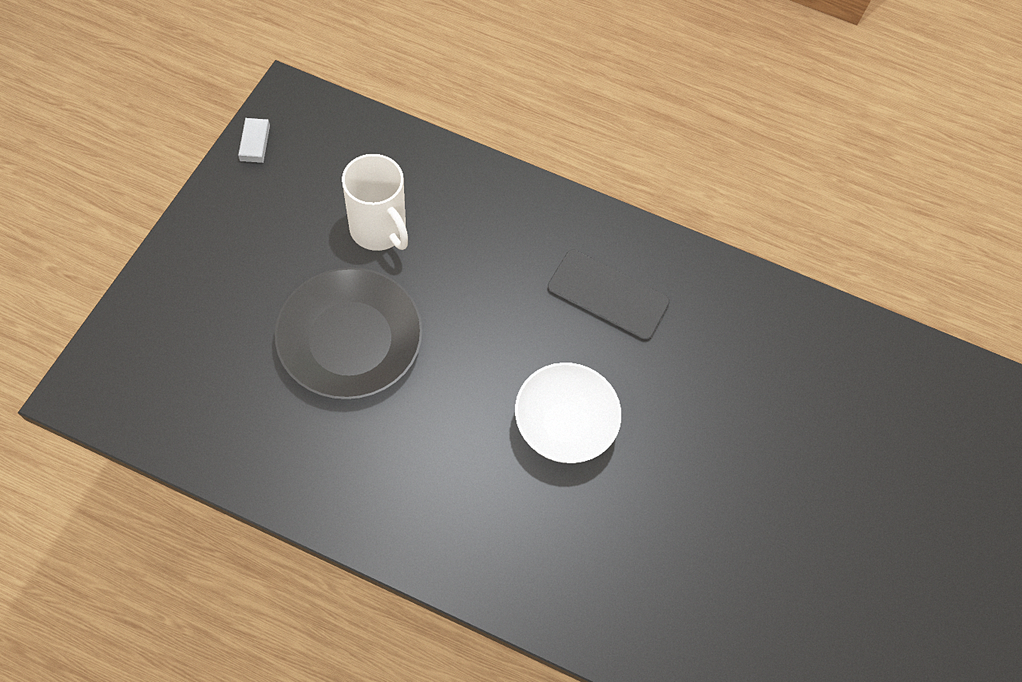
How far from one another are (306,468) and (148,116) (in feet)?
4.610

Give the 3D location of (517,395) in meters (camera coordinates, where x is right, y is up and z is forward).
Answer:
(0.008, -0.068, 1.188)

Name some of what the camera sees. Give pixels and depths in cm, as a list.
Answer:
- phone [608, 295]: 130.0 cm
- block [254, 140]: 135.6 cm

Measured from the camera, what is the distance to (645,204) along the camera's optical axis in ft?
7.352

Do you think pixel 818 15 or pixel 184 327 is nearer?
pixel 184 327

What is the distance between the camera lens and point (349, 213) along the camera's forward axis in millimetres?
1261

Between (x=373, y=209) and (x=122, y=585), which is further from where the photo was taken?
(x=122, y=585)

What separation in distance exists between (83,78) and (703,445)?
1.815m

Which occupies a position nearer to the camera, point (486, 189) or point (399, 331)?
point (399, 331)

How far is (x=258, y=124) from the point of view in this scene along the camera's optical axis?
136.8 cm

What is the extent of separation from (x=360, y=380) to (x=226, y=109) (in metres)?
1.303

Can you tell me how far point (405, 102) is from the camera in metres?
2.317

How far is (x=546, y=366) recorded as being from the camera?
120.8 centimetres

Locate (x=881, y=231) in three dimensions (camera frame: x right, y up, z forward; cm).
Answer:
(87.8, 26.0, 225.8)

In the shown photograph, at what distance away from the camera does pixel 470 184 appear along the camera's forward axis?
1371mm

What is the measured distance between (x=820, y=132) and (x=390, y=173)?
147.2 cm

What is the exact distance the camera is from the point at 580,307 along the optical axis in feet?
4.247

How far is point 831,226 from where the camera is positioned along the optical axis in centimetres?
225.3
